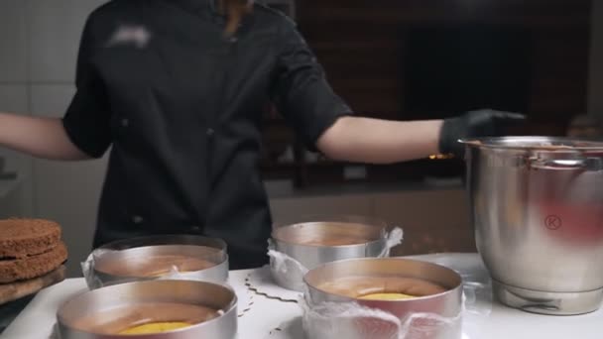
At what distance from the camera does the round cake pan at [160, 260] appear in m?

1.51 m

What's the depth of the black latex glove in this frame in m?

1.63 m

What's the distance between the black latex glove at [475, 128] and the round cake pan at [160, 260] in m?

0.59 m

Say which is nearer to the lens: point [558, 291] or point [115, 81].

Point [558, 291]

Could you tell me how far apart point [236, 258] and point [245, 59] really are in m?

0.41 m

